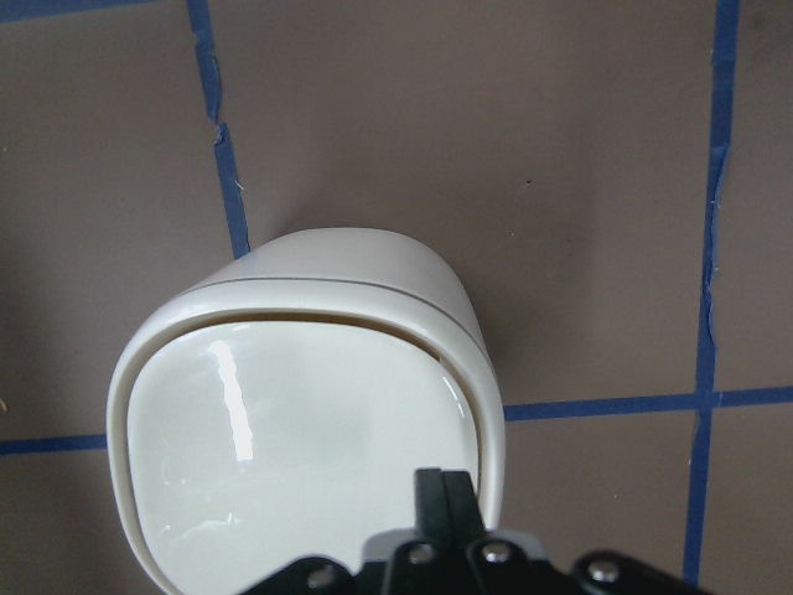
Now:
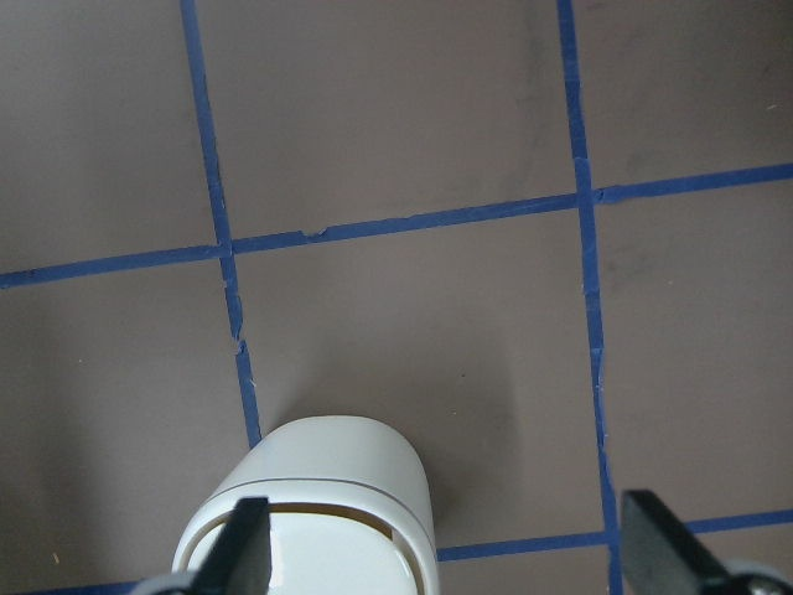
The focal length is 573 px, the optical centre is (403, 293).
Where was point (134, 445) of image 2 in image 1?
[86, 266]
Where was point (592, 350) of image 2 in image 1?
[714, 149]
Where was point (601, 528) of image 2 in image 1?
[692, 390]
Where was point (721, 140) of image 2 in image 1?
out of view
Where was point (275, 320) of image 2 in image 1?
[268, 94]
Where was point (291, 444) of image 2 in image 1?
[288, 248]
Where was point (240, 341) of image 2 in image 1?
[220, 124]
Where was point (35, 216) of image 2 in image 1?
out of view
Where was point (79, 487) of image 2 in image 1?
[22, 319]
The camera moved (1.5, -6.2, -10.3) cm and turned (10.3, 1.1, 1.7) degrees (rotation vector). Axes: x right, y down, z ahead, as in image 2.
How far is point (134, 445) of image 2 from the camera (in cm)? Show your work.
Match in image 1: (86, 266)
Lens distortion: small
With the camera's turn undone = (86, 266) rotated by (-10.3, -1.1, -1.7) degrees = (69, 380)
Parallax in x = 69 - 134 = -65 px
Pixels from centre = 69 - 403 = -334 px
Depth = (focal length * move right - pixels from centre * move ahead) / parallax = (573 * 1.5 - (-334) * (-10.3)) / (-65) = (859.5 - 3440.2) / (-65) = -2580.7 / (-65) = 39.7 cm
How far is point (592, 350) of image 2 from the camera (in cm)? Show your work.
Match in image 1: (714, 149)
Lens distortion: small
With the camera's turn undone = (714, 149) rotated by (-10.3, -1.1, -1.7) degrees = (688, 247)
Parallax in y = 247 - 350 = -103 px
Pixels from centre = 247 - 293 = -46 px
Depth = (focal length * move down - pixels from centre * move ahead) / parallax = (573 * (-6.2) - (-46) * (-10.3)) / (-103) = (-3552.6 - 473.8) / (-103) = -4026.4 / (-103) = 39.1 cm
